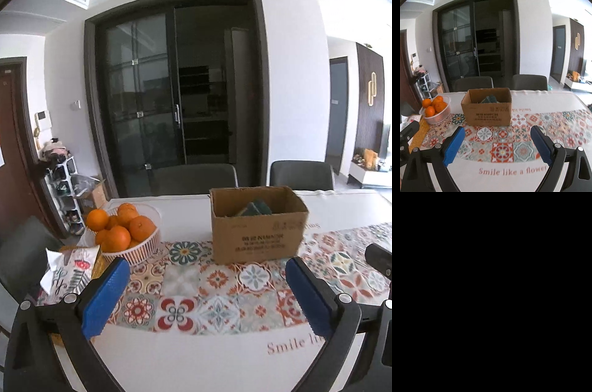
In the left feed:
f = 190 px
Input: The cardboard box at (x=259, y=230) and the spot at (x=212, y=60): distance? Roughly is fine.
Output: 1.6 m
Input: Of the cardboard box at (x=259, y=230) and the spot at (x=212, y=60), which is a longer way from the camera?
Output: The spot at (x=212, y=60)
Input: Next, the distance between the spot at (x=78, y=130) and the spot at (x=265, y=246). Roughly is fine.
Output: 1.9 m
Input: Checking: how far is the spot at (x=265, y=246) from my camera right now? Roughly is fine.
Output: 0.4 m
